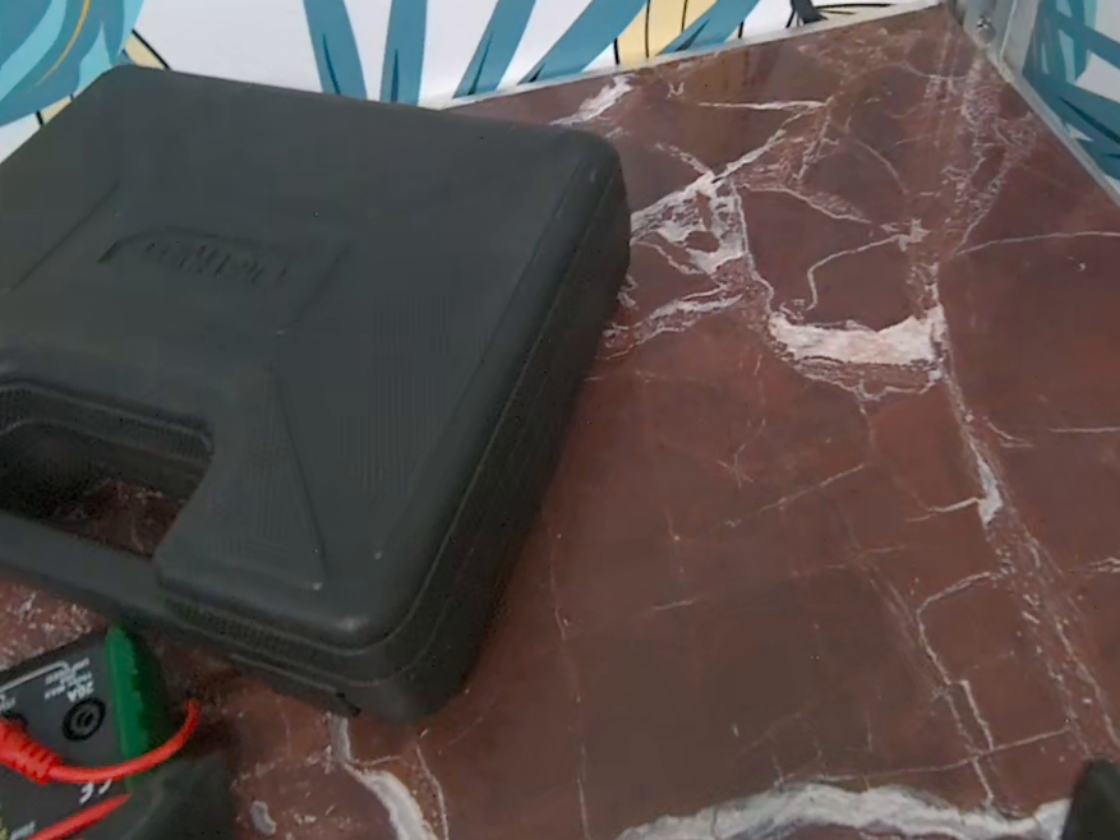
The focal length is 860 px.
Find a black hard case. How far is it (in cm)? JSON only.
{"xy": [267, 305], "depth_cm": 26.4}
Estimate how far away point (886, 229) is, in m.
0.360
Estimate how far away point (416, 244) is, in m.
0.277
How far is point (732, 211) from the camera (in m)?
0.373
